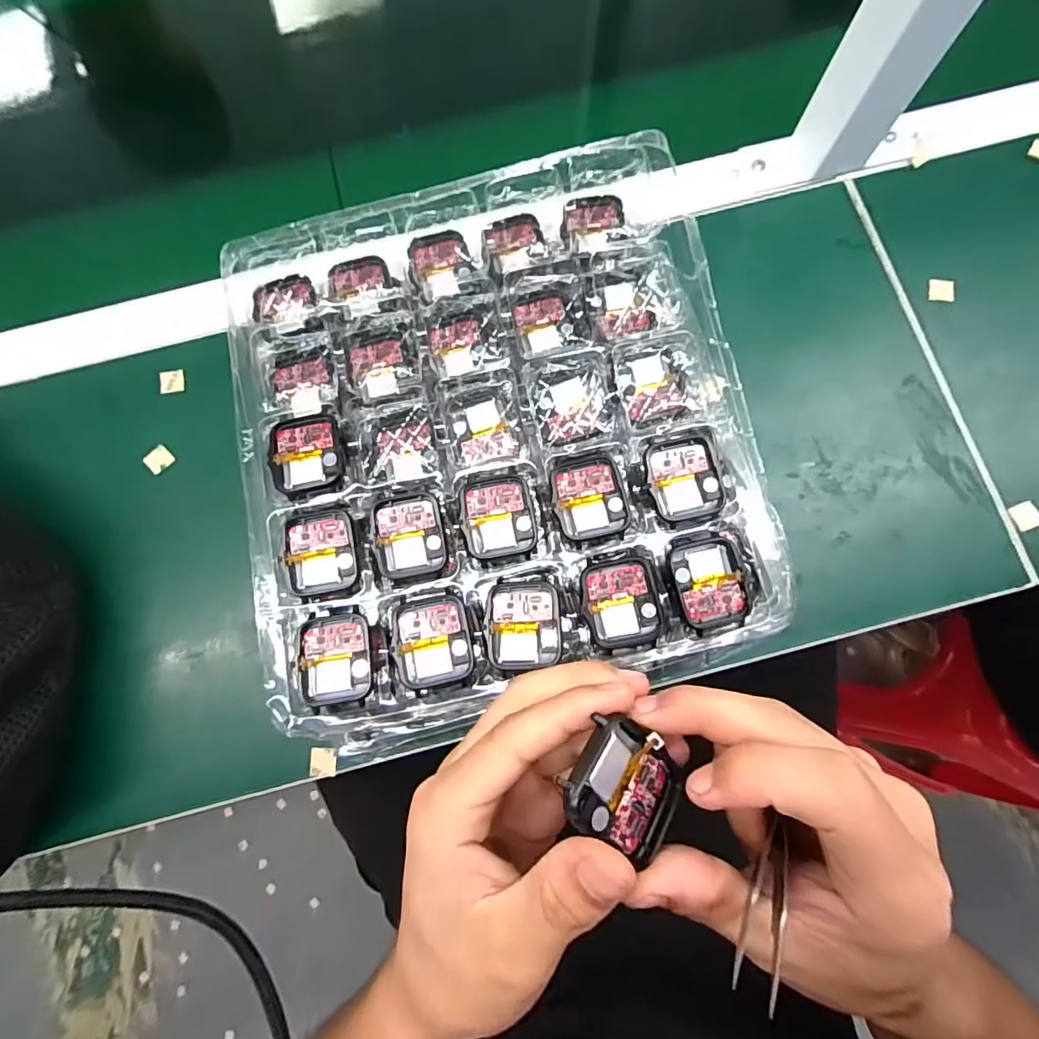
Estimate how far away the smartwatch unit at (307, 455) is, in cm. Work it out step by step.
Edges: (306, 417), (306, 492)
True size ≈ 4.1 cm
Apparent size = 492 − 417 = 75 px
Focal length ≈ 500 px
Distance = focal length × true size / apparent size = 500 × 4.1 / 75 = 27.3 cm
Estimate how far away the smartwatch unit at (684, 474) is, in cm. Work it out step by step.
Edges: (671, 439), (694, 519)
True size ≈ 4.4 cm
Apparent size = √((694 − 671)² + (519 − 439)²) = 83 px
Distance = focal length × true size / apparent size = 500 × 4.4 / 83 = 26.5 cm
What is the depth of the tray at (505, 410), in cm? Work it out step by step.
Edges: (246, 516), (742, 383)
True size ≈ 28.3 cm
Apparent size = √((742 − 246)² + (516 − 383)²) = 514 px
Distance = focal length × true size / apparent size = 500 × 28.3 / 514 = 27.5 cm
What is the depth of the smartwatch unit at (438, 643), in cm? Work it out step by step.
Edges: (433, 597), (433, 689)
True size ≈ 4.6 cm
Apparent size = 689 − 597 = 92 px
Distance = focal length × true size / apparent size = 500 × 4.6 / 92 = 25.0 cm
